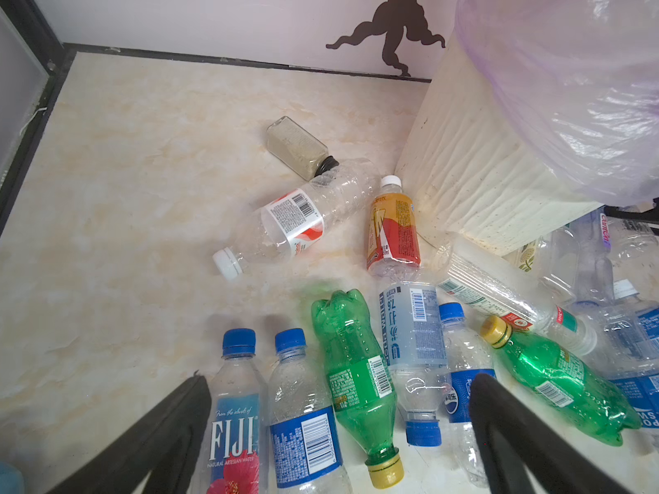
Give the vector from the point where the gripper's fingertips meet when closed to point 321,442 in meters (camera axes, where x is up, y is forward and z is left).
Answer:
(-0.099, 0.129, 0.008)

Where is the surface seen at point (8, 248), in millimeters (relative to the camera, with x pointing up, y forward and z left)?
(-1, 297, 336)

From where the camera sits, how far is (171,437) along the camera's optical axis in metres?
0.086

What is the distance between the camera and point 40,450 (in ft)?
0.784

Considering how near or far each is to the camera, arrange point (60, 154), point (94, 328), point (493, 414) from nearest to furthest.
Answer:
1. point (493, 414)
2. point (94, 328)
3. point (60, 154)

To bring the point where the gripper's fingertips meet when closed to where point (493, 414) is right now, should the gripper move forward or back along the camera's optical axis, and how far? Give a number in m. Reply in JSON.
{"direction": "back", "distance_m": 0.017}

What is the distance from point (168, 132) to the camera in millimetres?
394

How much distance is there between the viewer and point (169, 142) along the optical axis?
1.272 feet

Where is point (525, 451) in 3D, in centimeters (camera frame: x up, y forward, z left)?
(-4.7, 6.8, -4.8)

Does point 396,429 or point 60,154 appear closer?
point 396,429

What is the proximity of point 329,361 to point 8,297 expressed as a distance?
0.320m

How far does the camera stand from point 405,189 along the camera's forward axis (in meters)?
0.385

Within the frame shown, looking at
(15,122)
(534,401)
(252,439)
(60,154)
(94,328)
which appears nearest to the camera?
(252,439)

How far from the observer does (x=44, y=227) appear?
0.312 metres

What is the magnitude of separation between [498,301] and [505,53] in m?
0.234

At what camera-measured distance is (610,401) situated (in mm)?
292

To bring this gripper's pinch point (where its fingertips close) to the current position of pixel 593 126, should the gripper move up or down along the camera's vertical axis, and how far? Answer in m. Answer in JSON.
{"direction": "up", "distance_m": 0.122}

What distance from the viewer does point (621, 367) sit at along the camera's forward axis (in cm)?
32.1

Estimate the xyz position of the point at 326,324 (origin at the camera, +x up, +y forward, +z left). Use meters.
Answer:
(-0.074, 0.287, 0.003)

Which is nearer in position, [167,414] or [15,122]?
[167,414]

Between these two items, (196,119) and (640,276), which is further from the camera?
(640,276)

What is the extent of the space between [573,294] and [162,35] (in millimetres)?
716

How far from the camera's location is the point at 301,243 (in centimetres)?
31.2

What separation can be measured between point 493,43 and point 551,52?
0.153 feet

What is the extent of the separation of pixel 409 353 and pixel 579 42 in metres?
0.251

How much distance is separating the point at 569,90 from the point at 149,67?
0.549 metres

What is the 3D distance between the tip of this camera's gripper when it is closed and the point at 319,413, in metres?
0.162
